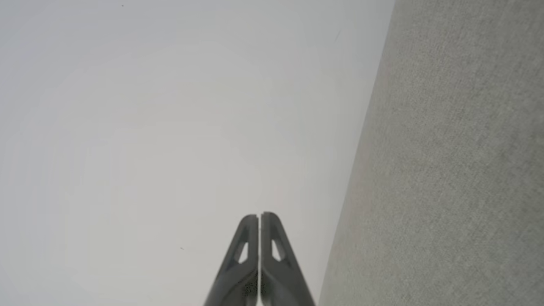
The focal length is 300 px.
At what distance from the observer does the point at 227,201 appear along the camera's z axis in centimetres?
60.0

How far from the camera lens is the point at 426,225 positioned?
8.95 inches

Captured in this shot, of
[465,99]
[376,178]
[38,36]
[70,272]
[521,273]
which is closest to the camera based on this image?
[521,273]

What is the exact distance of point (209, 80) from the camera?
1.680ft

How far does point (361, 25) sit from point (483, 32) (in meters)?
0.366

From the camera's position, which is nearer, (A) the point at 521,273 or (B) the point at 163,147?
(A) the point at 521,273

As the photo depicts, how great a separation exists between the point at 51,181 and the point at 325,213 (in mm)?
552

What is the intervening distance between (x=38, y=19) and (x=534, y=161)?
23.51 inches

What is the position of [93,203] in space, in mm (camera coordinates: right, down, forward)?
(-357, 101, 571)

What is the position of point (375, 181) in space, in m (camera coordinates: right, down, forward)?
(0.111, 0.030, 0.329)

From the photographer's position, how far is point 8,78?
460mm

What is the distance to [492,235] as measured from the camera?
0.168 m

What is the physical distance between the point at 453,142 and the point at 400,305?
0.151m

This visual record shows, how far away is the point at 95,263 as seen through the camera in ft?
2.041

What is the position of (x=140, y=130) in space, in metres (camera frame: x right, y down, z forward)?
(-0.238, -0.041, 0.529)

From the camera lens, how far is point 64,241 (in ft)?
1.941

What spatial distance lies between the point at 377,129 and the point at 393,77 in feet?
0.187

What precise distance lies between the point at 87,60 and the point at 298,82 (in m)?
0.352

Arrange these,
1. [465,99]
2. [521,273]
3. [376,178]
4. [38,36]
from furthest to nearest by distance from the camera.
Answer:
[38,36]
[376,178]
[465,99]
[521,273]

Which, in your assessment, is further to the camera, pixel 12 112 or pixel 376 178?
pixel 12 112

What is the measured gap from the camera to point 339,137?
60.4 centimetres

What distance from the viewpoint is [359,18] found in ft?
1.695

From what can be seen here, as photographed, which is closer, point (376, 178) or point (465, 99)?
point (465, 99)
